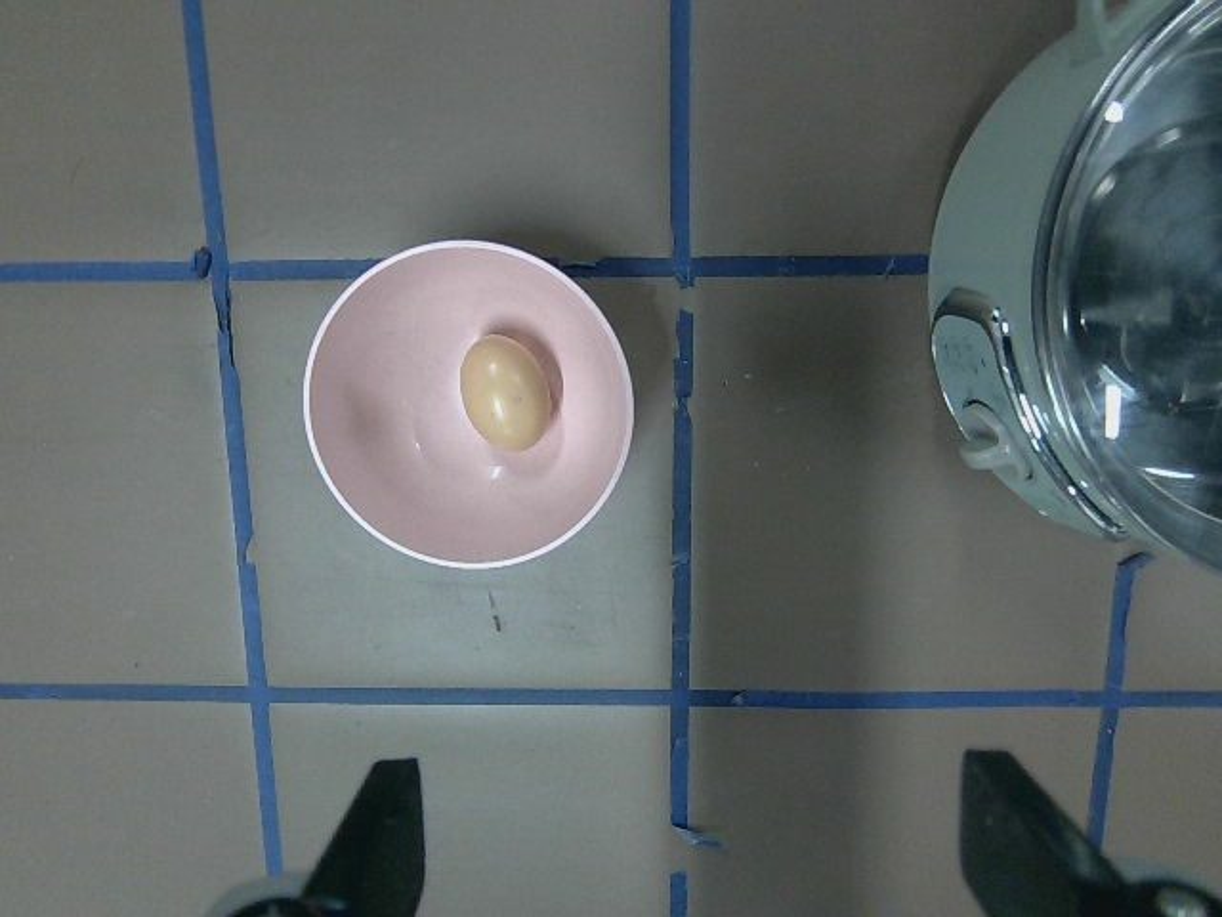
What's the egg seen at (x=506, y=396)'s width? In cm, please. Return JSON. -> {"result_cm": 4.3}
